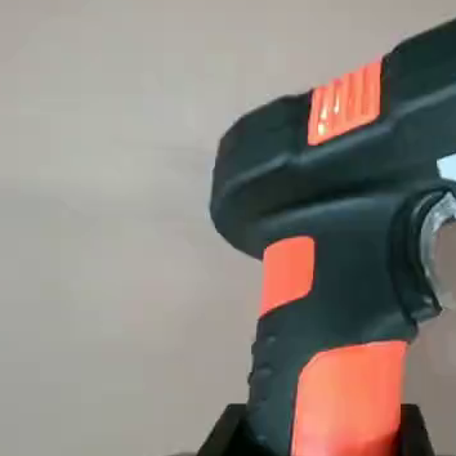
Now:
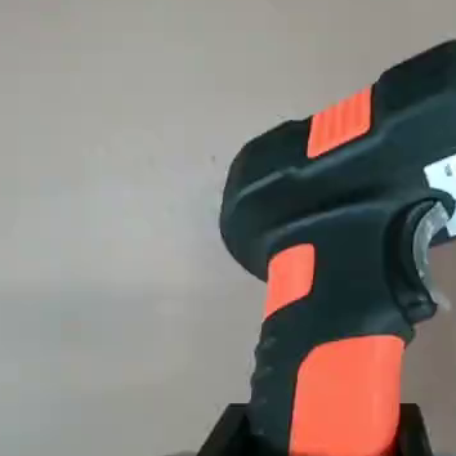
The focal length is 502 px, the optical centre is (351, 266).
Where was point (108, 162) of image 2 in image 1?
hidden
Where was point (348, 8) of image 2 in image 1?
out of view
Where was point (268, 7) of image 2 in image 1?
out of view
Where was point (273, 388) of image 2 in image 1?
moved
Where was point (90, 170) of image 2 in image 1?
hidden
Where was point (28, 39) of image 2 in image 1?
[226, 10]
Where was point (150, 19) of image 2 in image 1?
[375, 25]
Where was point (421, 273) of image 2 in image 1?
moved
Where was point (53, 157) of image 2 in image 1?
hidden
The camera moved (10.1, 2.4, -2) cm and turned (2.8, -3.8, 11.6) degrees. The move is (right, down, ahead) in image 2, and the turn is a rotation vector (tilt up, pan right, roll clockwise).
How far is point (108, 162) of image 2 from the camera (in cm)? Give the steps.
Same point in image 1: hidden, so can't triangulate
Depth ~ 24.6 cm
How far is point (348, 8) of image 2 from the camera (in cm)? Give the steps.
Same point in image 1: out of view, so can't triangulate
Depth ~ 22.2 cm
